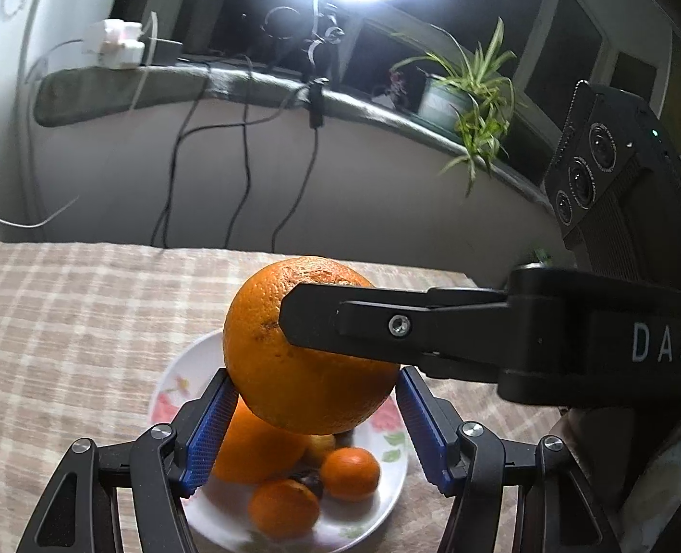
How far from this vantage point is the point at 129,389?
17.0cm

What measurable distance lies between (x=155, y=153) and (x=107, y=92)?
130mm

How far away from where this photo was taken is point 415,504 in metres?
0.176

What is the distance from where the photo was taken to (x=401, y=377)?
0.111 meters

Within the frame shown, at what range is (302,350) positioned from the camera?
0.304ft

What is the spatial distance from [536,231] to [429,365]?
0.831 m

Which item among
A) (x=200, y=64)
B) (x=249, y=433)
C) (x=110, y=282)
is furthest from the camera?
(x=200, y=64)

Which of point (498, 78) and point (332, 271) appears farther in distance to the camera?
point (498, 78)

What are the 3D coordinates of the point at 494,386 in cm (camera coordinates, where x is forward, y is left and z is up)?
(31.5, -19.5, -13.2)

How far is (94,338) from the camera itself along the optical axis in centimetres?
18.3

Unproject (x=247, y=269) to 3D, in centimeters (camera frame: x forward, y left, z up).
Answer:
(32.2, 10.5, 0.9)

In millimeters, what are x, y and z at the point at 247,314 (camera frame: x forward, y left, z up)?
(102, 33, -13)

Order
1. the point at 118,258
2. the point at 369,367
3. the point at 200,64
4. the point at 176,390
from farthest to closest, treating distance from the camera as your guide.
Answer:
the point at 200,64 > the point at 118,258 > the point at 176,390 > the point at 369,367

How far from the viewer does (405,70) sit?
511mm

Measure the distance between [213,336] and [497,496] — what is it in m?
0.205

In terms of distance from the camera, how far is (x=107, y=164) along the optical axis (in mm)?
315

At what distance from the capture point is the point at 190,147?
353mm

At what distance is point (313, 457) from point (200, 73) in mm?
442

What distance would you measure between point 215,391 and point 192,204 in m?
0.398

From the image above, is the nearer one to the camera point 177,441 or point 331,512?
point 177,441

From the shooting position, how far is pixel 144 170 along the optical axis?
0.345m

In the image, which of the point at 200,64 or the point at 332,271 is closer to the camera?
the point at 332,271

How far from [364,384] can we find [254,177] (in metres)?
0.398
